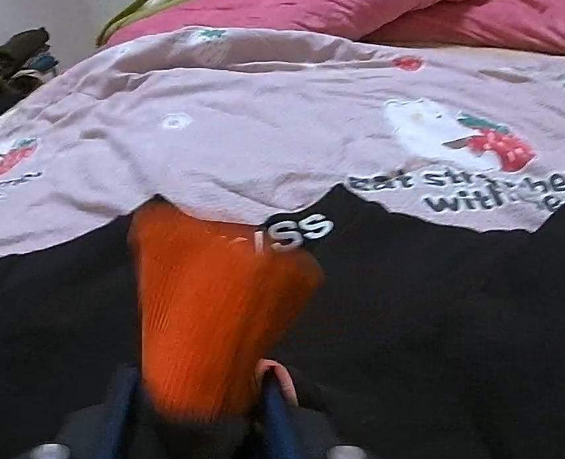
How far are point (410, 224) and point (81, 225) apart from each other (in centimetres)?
24.7

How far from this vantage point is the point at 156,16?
2.705 ft

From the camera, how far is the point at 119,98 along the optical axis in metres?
0.517

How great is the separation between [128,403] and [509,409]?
0.153 m

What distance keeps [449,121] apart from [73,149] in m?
0.417

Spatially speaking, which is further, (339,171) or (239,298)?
(339,171)

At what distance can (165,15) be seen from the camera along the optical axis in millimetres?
802

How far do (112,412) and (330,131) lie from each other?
34.3 cm

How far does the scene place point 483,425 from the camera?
141 mm

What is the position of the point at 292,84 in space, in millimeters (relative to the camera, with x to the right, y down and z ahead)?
(18, -182, 488)

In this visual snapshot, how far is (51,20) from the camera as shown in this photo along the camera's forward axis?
2.281 m

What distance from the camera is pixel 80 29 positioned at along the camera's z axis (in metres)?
2.630

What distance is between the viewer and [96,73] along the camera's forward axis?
0.565m

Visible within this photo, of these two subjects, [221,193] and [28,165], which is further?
[28,165]

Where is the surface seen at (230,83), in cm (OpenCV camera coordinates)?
(-6.0, -18.9, 49.9)

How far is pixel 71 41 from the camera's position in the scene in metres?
2.521

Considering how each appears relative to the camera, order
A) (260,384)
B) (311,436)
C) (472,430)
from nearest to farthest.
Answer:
(311,436) → (260,384) → (472,430)

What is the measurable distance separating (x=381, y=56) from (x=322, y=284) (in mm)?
524

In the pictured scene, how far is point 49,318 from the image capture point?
0.210 meters

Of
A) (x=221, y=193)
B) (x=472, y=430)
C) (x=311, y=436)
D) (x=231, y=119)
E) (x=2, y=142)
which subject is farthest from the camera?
(x=2, y=142)

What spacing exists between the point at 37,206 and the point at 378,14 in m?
0.647

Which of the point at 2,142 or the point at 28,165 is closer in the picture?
the point at 28,165

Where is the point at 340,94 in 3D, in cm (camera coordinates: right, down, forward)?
(7.3, -15.8, 45.9)
